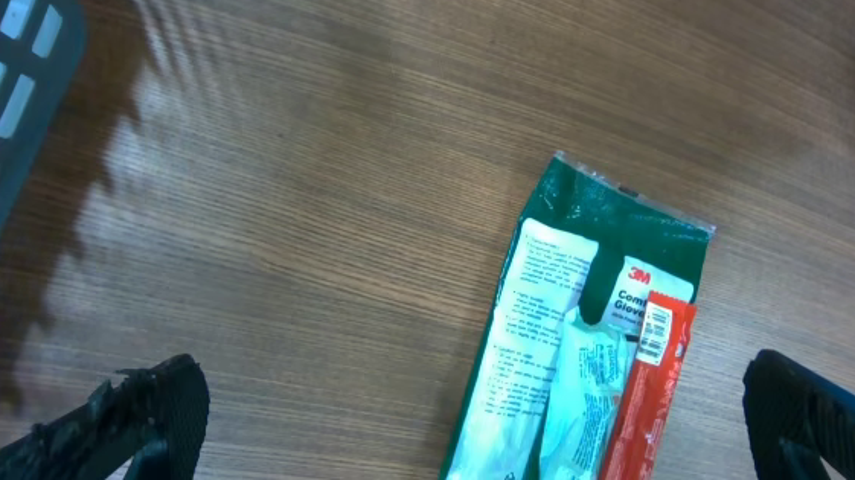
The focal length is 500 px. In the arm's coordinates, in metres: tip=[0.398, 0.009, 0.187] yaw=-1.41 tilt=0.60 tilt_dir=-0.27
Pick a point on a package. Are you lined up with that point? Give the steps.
Package: at (596, 355)
Going straight down, the gripper lands at: (391, 291)
Gap right in the image ≈ 0.120 m
Gap up in the image ≈ -0.038 m
Image right, in the arm's axes = (cos(yaw), sin(yaw)) = (cos(-1.41), sin(-1.41)) = (0.160, -0.987)
Image up, in the arm's axes = (-sin(yaw), cos(yaw)) = (0.987, 0.160)
Move = gap right × image right + gap up × image up = 0.120 × (0.160, -0.987) + (-0.038) × (0.987, 0.160) = (-0.018, -0.125) m
New position = tip + move = (0.398, 0.009) + (-0.018, -0.125) = (0.380, -0.116) m
Distance to move = √((-0.018)² + (-0.125)²) = 0.126 m
Lined up (within 0.02 m)? 0.126 ≥ 0.02, so no
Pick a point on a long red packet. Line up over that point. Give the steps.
Long red packet: at (663, 342)
Going straight down, the gripper lands at: (391, 291)
Gap right in the image ≈ 0.173 m
Gap up in the image ≈ -0.034 m
Image right, in the arm's axes = (cos(yaw), sin(yaw)) = (cos(-1.41), sin(-1.41)) = (0.160, -0.987)
Image up, in the arm's axes = (-sin(yaw), cos(yaw)) = (0.987, 0.160)
Move = gap right × image right + gap up × image up = 0.173 × (0.160, -0.987) + (-0.034) × (0.987, 0.160) = (-0.006, -0.176) m
New position = tip + move = (0.398, 0.009) + (-0.006, -0.176) = (0.392, -0.167) m
Distance to move = √((-0.006)² + (-0.176)²) = 0.176 m
Lined up already (within 0.02 m)? 0.176 ≥ 0.02, so no
